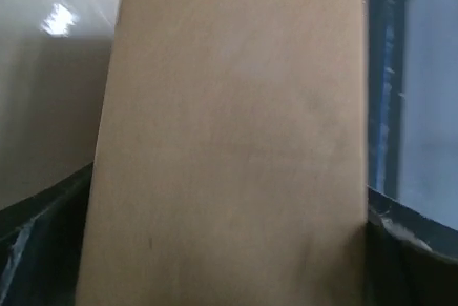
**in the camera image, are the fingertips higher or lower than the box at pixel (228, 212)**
The fingertips are higher in the camera image.

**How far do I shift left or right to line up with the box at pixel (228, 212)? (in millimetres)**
Approximately 6 mm right.

